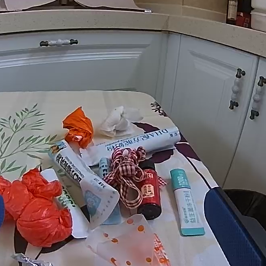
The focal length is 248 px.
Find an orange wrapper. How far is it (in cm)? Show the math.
Pixel: (77, 126)
Edge pixels: (67, 115), (89, 144)
Size in the image = √((89 - 67)² + (144 - 115)²) = 36 px
Real size ≈ 5.1 cm
Distance from the camera = focal length × real size / size in the image = 248 × 5.1 / 36 = 35.1 cm
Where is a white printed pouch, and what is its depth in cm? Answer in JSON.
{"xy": [84, 180], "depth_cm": 22.9}
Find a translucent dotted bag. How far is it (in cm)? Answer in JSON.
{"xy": [132, 246], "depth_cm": 17.8}
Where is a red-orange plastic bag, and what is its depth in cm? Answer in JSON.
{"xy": [35, 208], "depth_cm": 18.0}
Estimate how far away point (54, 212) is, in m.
0.188
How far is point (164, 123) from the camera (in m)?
0.416
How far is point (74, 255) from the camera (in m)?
0.186
